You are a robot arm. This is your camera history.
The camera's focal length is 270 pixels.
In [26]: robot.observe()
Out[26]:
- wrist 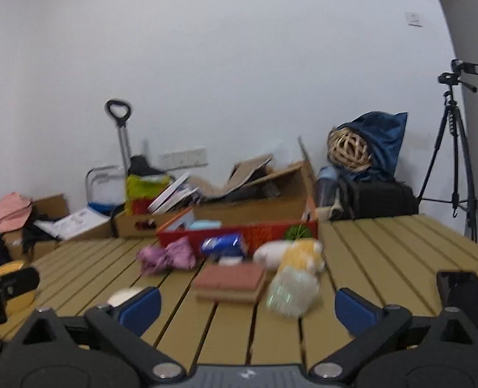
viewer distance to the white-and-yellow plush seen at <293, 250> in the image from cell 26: 41 centimeters.
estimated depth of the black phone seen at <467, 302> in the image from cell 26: 24 centimeters.
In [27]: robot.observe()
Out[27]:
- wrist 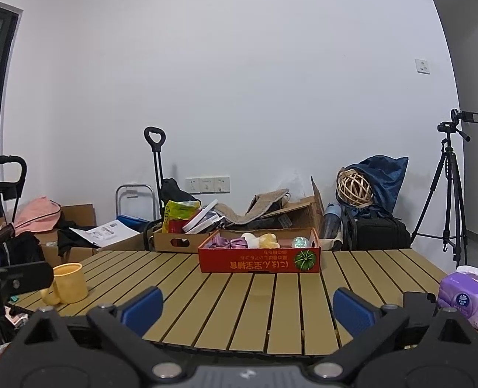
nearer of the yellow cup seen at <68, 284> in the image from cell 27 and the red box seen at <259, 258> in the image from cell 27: The yellow cup.
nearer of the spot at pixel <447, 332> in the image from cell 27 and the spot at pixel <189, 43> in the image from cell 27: The spot at pixel <447, 332> in the image from cell 27.
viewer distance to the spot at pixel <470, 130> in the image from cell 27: 176 centimeters.
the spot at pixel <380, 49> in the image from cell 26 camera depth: 110 centimeters.
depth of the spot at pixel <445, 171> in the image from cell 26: 113 centimeters.
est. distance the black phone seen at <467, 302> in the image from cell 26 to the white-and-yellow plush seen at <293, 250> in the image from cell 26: 28 centimeters.
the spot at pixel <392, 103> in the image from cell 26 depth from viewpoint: 114 centimeters.
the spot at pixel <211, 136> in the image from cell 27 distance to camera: 152 centimeters.
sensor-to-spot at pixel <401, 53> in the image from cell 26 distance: 108 centimeters.
